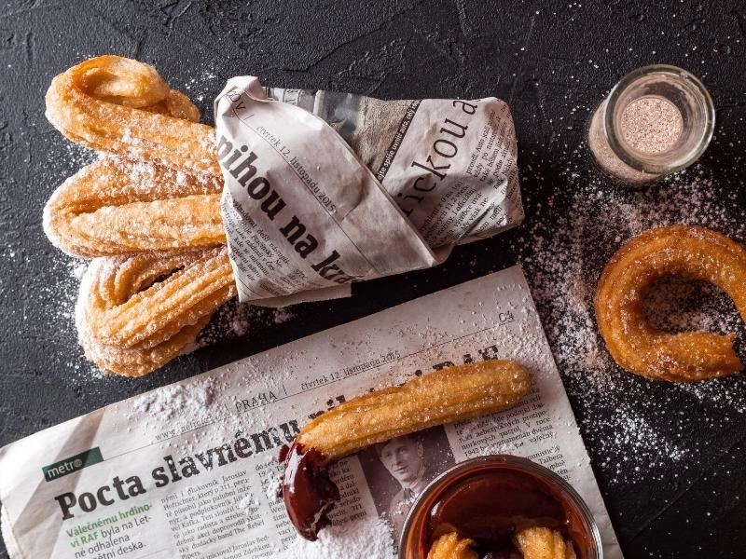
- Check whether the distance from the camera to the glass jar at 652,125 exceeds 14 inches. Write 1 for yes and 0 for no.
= 1
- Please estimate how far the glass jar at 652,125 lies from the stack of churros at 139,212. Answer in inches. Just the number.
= 10.8
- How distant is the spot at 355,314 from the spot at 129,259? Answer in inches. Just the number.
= 5.1
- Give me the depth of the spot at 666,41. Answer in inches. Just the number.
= 23.5
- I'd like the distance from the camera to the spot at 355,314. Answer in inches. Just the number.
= 23.7
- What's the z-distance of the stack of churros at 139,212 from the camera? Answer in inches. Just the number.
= 22.0
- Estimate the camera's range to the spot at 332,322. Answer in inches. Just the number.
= 23.8
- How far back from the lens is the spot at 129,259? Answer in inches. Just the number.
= 23.0
